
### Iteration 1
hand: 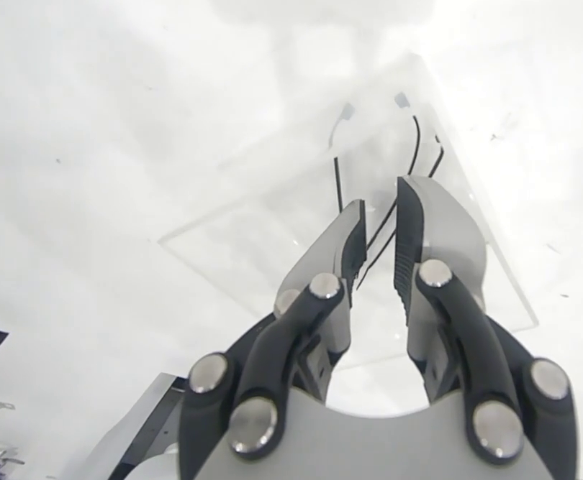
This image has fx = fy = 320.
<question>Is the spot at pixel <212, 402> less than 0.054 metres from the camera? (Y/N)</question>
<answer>N</answer>
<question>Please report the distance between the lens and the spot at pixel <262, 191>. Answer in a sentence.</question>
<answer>Relative to the camera, the spot at pixel <262, 191> sits at a depth of 0.141 metres.</answer>

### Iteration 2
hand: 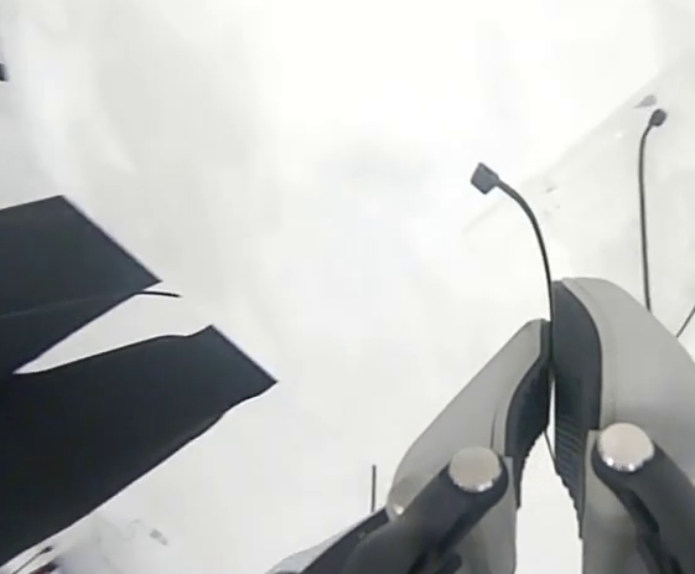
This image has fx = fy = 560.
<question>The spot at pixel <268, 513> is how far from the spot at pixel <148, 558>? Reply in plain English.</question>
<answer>Straight-line distance, the spot at pixel <148, 558> to the spot at pixel <268, 513>: 1.618 metres.</answer>
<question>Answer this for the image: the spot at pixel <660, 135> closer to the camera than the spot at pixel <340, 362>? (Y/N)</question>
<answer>Y</answer>
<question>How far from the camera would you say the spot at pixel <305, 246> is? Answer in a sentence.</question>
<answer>From the viewpoint of this photo, the spot at pixel <305, 246> is 0.309 metres away.</answer>

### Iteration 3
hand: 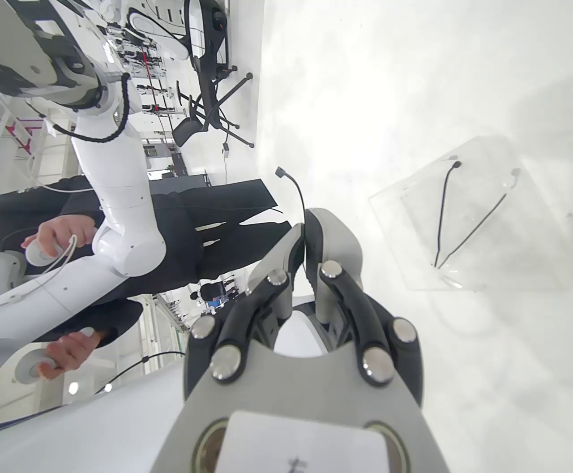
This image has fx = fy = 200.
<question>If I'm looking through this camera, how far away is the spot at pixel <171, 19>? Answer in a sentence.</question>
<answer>The spot at pixel <171, 19> has a depth from the camera of 2.127 metres.</answer>
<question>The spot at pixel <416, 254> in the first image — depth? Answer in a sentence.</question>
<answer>The depth of the spot at pixel <416, 254> in the first image is 0.085 metres.</answer>
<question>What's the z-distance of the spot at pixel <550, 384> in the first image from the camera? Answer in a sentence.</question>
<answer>The z-distance from the camera to the spot at pixel <550, 384> in the first image is 0.060 metres.</answer>
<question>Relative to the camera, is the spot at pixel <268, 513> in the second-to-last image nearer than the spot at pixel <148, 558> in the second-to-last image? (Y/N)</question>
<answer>Y</answer>
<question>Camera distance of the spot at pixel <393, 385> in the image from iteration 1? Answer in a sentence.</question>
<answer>The depth of the spot at pixel <393, 385> in the image from iteration 1 is 0.233 metres.</answer>
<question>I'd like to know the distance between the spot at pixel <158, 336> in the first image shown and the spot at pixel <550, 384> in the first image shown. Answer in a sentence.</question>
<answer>The distance from the spot at pixel <158, 336> in the first image shown to the spot at pixel <550, 384> in the first image shown is 0.238 metres.</answer>
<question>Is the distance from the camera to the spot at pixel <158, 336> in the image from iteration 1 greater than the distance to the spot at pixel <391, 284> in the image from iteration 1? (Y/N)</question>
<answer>Y</answer>
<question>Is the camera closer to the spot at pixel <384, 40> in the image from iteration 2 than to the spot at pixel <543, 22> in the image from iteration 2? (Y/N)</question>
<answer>N</answer>
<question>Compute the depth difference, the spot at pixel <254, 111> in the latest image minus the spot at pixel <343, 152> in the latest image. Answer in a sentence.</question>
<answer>The depth offset of the spot at pixel <254, 111> in the latest image relative to the spot at pixel <343, 152> in the latest image is 1.747 metres.</answer>
